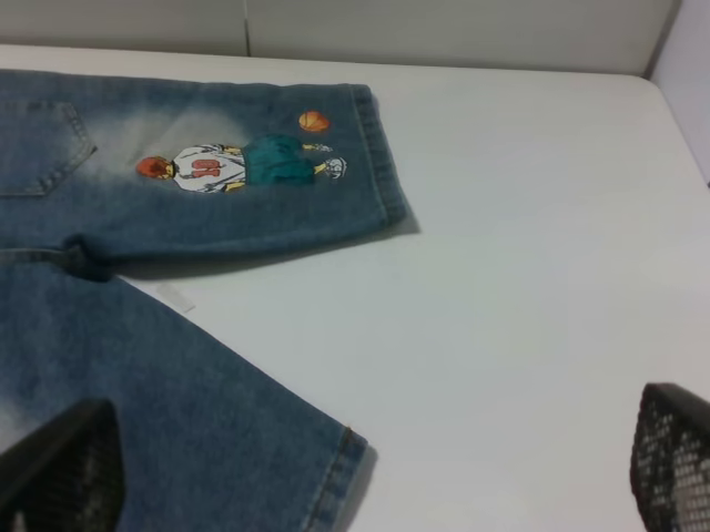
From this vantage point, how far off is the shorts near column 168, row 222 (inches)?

~19.9 inches.

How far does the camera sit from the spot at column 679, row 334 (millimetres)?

~479 millimetres.

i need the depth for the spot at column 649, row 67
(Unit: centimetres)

~69.7 centimetres.

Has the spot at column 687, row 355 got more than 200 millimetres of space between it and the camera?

Yes.

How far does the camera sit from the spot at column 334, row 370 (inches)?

~17.2 inches.

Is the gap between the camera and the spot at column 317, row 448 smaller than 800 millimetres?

Yes.

